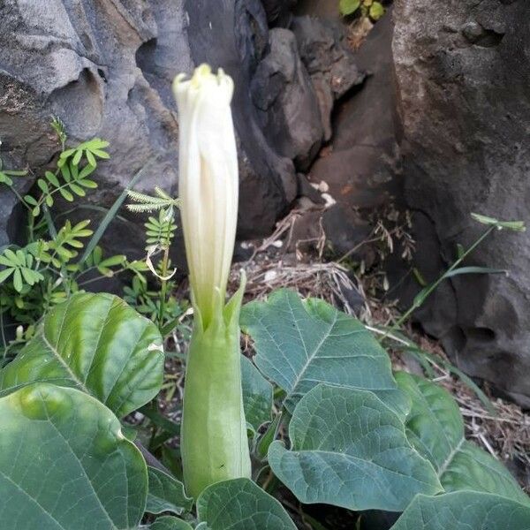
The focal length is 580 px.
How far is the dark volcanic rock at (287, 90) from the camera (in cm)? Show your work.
Edge pixels: (269, 30), (306, 168)
Real size ≈ 15.0 cm
Apparent size = √((306 - 269)² + (168 - 30)²) = 143 px
Depth = focal length · real size / apparent size = 580 · 15.0 / 143 = 60.8 cm
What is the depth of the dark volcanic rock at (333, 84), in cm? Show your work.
Edge pixels: (294, 18), (330, 139)
Real size ≈ 14.1 cm
Apparent size = √((330 - 294)² + (139 - 18)²) = 126 px
Depth = focal length · real size / apparent size = 580 · 14.1 / 126 = 64.9 cm
